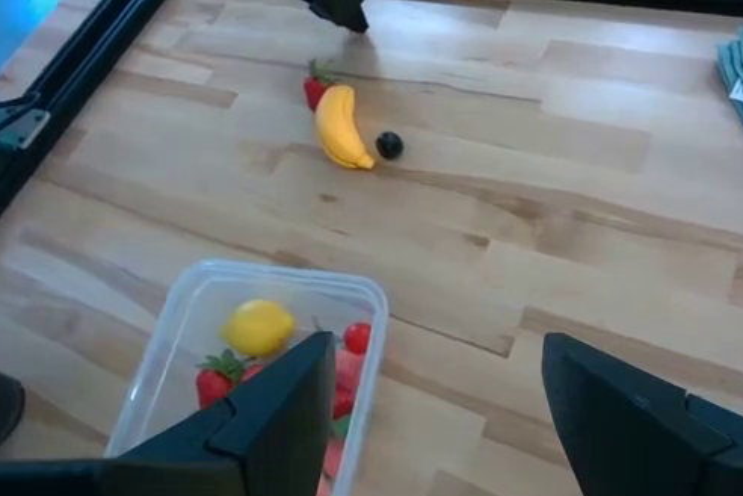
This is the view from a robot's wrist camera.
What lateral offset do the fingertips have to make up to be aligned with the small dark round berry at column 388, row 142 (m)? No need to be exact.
0.03 metres left
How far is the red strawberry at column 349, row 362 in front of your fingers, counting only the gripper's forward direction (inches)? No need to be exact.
8 inches
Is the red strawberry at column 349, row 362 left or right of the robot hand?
Left
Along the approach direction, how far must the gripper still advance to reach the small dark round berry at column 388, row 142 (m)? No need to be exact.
0.35 metres
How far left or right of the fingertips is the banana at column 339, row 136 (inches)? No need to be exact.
3 inches left
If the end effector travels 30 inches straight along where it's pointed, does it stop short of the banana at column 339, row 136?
No
